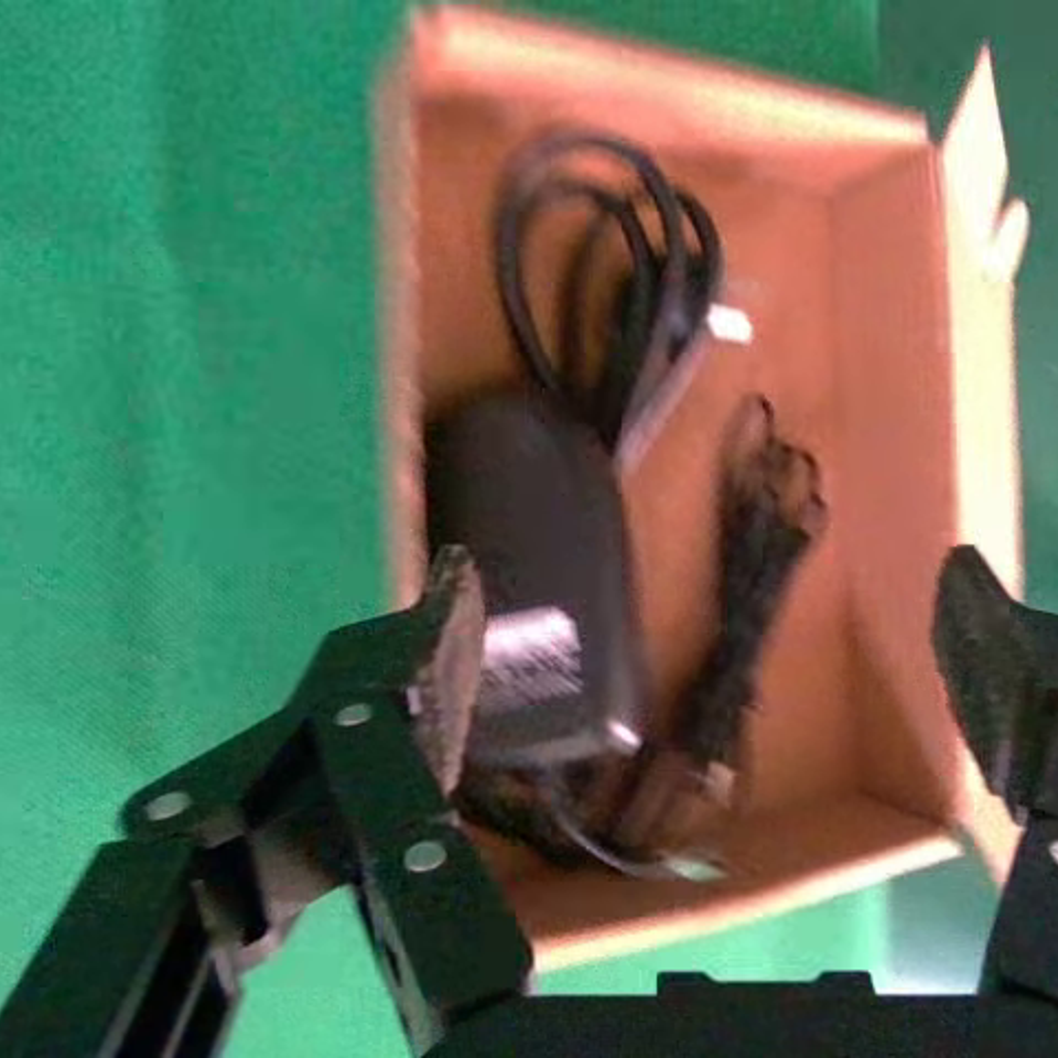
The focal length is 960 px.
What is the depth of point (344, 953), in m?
0.263
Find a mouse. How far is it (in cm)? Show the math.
Location: (525, 505)
Edges: (503, 391), (566, 762)
Apparent size = √((566 - 503)² + (762 - 391)²) = 376 px
Real size ≈ 10.9 cm
Depth = focal length · real size / apparent size = 960 · 10.9 / 376 = 27.8 cm
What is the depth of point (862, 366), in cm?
36.0
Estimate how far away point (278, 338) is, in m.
0.266
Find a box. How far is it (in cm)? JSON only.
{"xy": [876, 236], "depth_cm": 35.6}
